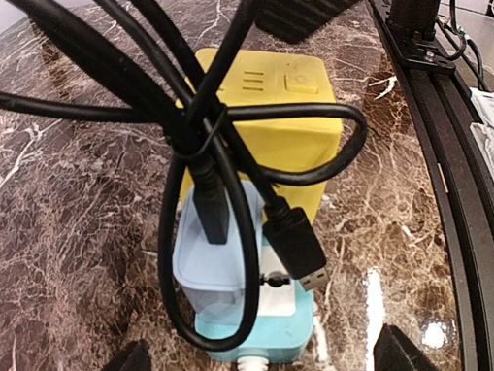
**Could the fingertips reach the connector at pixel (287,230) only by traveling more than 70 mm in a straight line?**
no

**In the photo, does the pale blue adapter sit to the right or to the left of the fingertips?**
left

